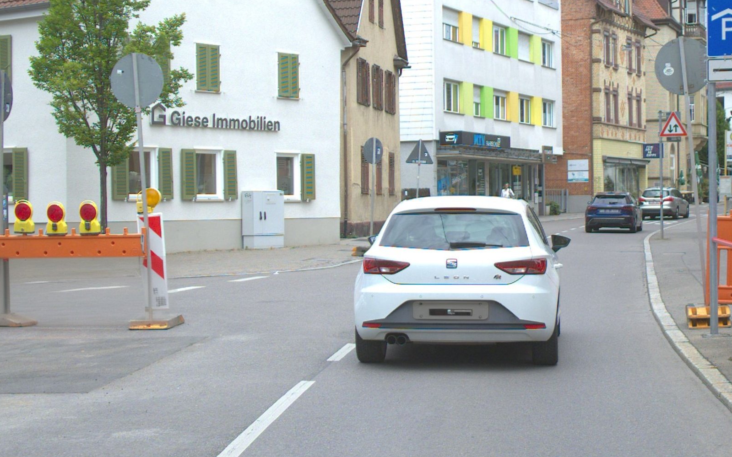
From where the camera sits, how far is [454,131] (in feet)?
211

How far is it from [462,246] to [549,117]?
65.0m

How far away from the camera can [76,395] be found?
11641 millimetres

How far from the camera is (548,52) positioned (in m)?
76.9

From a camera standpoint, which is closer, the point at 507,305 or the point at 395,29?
the point at 507,305

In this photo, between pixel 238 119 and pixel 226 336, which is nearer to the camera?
pixel 226 336

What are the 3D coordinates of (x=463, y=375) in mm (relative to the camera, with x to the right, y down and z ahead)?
(794, 1190, 12798)

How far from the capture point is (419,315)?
40.8 feet

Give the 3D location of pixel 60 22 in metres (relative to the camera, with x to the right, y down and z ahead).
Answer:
(-6.17, -4.14, 31.76)

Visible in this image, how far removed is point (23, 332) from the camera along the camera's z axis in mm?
17262

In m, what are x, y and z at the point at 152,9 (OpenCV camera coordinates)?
(-4.37, -4.44, 32.05)

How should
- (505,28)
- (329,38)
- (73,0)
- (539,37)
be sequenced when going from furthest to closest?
(539,37) → (505,28) → (329,38) → (73,0)

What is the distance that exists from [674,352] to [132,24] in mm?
19056

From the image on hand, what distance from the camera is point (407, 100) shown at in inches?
2099

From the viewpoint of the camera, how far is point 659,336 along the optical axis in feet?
52.9

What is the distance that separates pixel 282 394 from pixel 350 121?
29955 mm

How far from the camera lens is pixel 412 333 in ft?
40.9

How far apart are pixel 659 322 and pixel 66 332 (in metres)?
6.71

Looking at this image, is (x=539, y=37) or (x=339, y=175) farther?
(x=539, y=37)

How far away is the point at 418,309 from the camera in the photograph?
12.5m

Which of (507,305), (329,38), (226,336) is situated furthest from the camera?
(329,38)

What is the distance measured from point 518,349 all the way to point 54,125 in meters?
23.3

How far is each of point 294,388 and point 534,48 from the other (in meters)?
64.5
